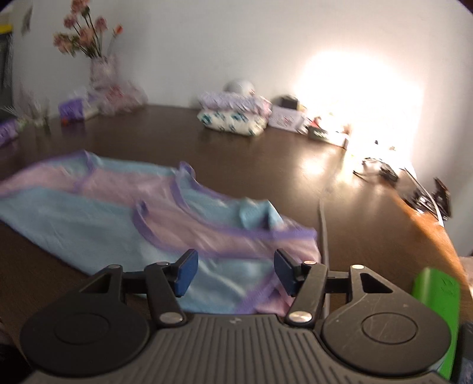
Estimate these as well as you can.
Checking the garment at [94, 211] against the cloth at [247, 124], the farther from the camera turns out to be the cloth.
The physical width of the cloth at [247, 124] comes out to 5 cm.
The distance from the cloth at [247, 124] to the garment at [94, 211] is 38 cm.
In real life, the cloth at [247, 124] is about 18 cm long.
